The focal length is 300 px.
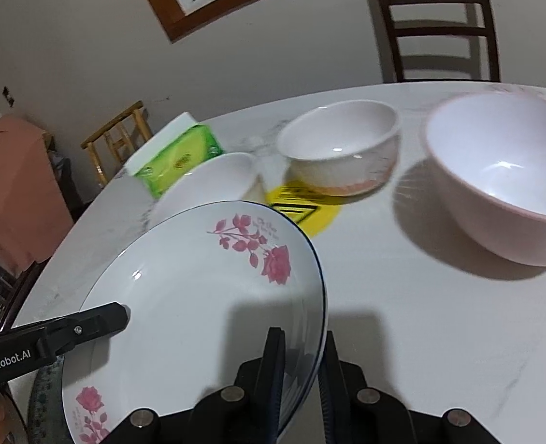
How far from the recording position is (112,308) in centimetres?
16.9

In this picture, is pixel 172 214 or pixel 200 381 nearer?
pixel 200 381

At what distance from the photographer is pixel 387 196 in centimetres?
25.6

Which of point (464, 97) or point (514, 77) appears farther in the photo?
point (514, 77)

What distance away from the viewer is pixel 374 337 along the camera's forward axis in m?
0.169

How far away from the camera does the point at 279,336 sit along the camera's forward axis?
107 millimetres

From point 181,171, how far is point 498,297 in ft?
1.391

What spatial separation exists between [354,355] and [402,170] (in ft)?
0.625

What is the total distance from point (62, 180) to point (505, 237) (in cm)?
274.1

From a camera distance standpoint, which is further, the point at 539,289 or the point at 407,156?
the point at 407,156

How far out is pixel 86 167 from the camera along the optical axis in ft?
6.436

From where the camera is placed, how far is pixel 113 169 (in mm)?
1754

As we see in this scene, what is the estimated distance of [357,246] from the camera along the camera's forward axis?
0.228 metres

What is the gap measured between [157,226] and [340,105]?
21.7cm

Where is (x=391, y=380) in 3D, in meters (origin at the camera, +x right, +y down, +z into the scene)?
(0.068, 0.091, 0.144)

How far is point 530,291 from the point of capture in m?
0.138

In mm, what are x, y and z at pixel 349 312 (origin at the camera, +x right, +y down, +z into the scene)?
(52, 61, 190)
